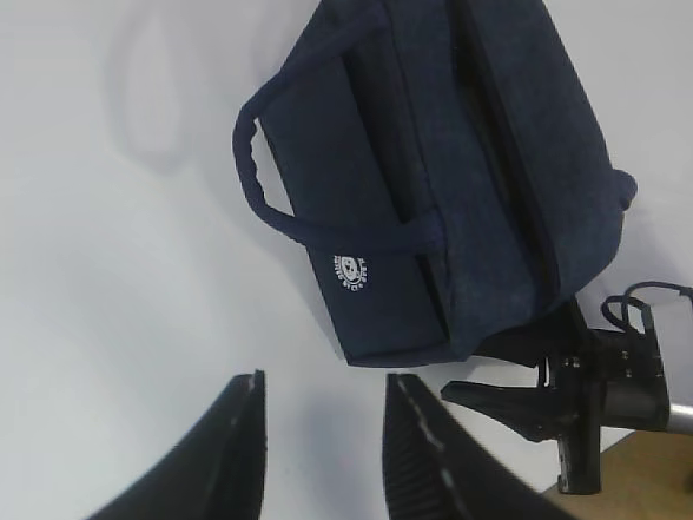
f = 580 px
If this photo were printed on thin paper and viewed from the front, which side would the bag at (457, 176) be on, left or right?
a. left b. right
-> b. right
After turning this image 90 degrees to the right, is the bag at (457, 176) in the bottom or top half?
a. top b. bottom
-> b. bottom
